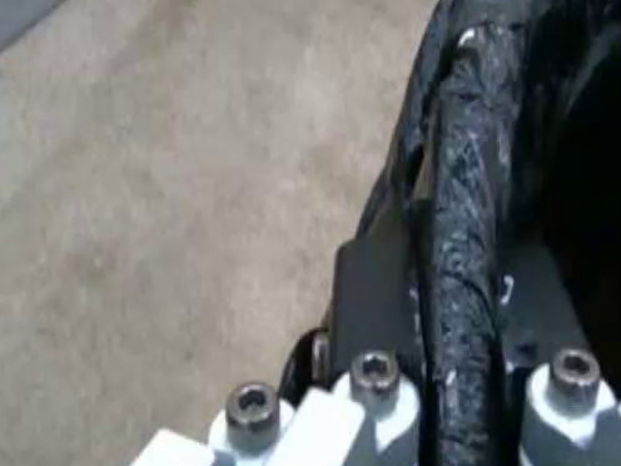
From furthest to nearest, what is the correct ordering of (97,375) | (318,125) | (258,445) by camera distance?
(318,125) > (97,375) > (258,445)

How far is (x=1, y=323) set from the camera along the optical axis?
506mm

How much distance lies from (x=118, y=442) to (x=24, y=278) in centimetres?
14.1

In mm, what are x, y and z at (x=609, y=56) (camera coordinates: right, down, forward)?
(79, -35, 153)

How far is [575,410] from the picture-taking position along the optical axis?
0.078 meters

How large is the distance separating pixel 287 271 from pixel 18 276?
22.8 centimetres

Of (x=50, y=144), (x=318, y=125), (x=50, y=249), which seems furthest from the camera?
(x=318, y=125)

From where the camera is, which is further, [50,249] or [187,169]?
[187,169]

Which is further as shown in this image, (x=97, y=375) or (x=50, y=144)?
(x=50, y=144)

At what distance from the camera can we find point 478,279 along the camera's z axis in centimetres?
9.6

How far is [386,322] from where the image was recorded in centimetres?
9.8

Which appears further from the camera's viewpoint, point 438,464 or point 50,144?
point 50,144

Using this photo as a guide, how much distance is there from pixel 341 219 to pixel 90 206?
24.4 cm

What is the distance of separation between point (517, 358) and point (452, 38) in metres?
0.051

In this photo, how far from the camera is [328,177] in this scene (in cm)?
68.7

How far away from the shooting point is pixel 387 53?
85.6 cm

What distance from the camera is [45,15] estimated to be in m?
0.716

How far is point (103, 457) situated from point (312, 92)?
423 millimetres

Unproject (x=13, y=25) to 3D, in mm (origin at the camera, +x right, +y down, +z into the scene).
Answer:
(-306, -162, 674)

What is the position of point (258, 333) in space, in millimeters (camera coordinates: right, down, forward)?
(-43, 67, 553)

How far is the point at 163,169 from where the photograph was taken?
63.7 centimetres

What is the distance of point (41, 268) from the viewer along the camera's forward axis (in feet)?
1.779

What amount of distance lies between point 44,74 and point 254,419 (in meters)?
0.657
